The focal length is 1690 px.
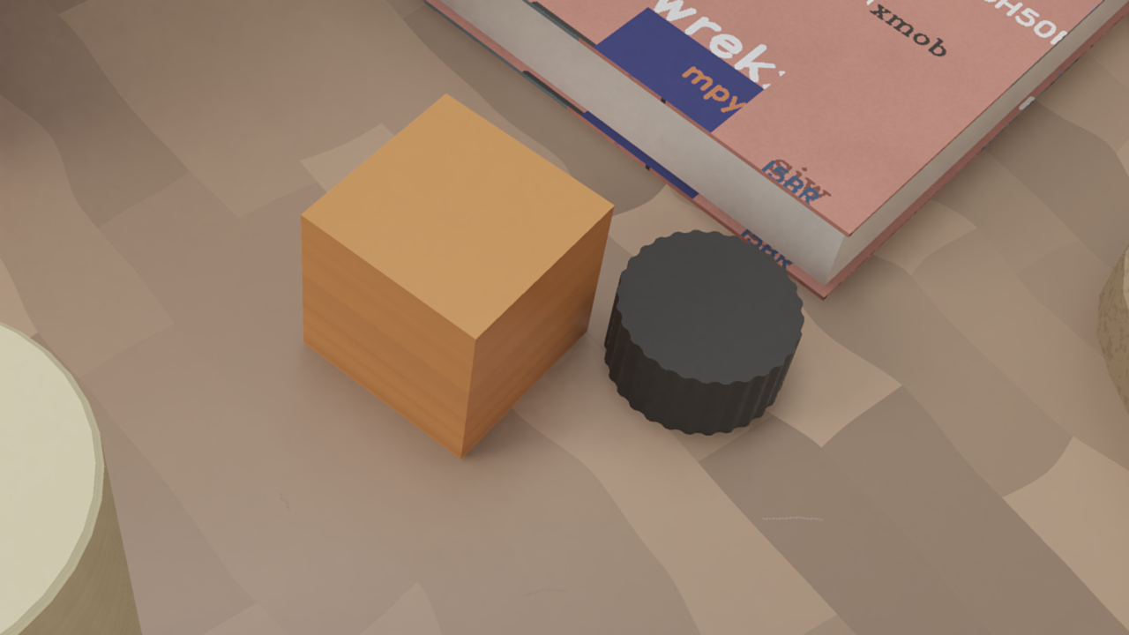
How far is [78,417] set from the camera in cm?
16.3

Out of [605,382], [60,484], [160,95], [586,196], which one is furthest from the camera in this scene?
[160,95]

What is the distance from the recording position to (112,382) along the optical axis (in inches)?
10.62

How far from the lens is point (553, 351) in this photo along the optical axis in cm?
27.7

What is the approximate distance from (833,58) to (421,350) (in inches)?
3.95

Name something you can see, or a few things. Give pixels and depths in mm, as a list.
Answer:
- cap [702,332]: 270 mm

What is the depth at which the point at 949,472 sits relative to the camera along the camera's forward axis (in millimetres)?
278

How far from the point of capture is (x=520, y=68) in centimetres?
31.8

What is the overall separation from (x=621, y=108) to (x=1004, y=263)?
0.07 metres

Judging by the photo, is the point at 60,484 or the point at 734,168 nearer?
the point at 60,484

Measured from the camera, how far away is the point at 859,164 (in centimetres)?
29.0

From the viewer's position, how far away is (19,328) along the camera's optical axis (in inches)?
10.77

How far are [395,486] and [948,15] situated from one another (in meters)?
0.14

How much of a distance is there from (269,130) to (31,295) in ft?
0.17

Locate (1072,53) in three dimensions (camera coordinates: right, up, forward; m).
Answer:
(0.101, 0.053, 0.338)

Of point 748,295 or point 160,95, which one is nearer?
point 748,295

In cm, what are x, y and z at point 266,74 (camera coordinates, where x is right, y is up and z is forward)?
(-5.5, 4.5, 31.2)

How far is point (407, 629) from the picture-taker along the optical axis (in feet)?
0.82
